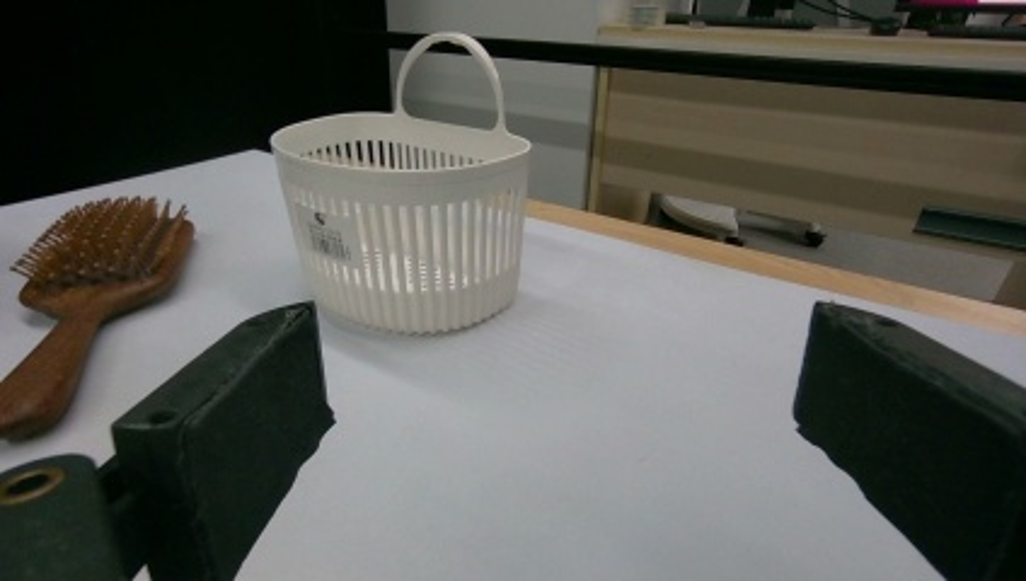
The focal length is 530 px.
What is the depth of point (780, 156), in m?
1.292
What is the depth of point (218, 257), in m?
0.397
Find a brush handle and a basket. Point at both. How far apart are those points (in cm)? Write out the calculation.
Brush handle: pixel (39, 383), depth ~ 23.9 cm
Basket: pixel (405, 187), depth ~ 26.1 cm
Offset across the image ~ 18.8 cm
Depth offset = 26.1 - 23.9 = 2.2 cm
Total distance = sqrt(offset across the image**2 + depth offset**2) = sqrt(18.8**2 + 2.2**2) = 18.9 cm
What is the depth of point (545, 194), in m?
1.652
